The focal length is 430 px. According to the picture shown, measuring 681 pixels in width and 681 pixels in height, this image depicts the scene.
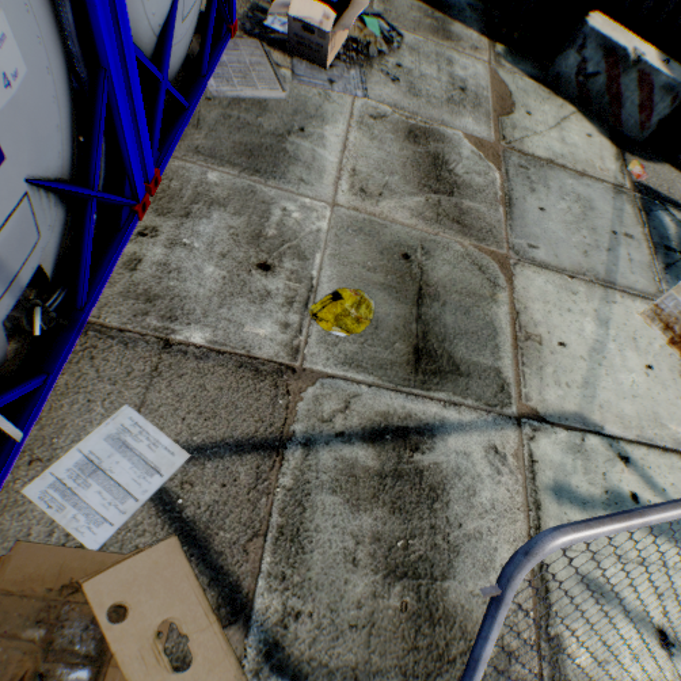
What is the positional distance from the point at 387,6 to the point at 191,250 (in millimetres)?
5700

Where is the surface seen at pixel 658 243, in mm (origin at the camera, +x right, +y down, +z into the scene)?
(4117, -1242, 5471)

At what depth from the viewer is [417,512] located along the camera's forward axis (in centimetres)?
301

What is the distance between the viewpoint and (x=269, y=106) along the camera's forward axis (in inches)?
196

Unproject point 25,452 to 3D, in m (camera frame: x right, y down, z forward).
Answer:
(-1.90, 0.69, 2.70)

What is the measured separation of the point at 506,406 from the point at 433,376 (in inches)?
27.5

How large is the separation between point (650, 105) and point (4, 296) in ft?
26.6

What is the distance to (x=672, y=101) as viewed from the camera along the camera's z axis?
6.17 metres

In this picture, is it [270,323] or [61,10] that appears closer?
[61,10]

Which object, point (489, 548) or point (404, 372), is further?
point (404, 372)

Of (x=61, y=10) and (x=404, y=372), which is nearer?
(x=61, y=10)

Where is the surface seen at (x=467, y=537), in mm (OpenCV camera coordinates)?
(916, 1425, 2986)

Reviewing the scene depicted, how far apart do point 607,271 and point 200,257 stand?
4.41 m

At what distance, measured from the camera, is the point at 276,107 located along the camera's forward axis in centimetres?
500

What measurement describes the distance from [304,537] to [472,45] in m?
7.59

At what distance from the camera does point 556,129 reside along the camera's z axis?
6310mm

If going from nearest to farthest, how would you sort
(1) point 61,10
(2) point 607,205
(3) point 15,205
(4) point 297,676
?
(3) point 15,205 → (4) point 297,676 → (1) point 61,10 → (2) point 607,205

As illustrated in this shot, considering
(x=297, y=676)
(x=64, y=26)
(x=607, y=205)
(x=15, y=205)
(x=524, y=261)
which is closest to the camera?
(x=15, y=205)

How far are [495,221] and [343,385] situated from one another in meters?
2.84

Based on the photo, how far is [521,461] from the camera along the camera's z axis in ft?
11.2

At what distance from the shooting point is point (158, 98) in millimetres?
3791

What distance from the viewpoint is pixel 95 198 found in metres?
3.04

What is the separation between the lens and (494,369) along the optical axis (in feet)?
12.5
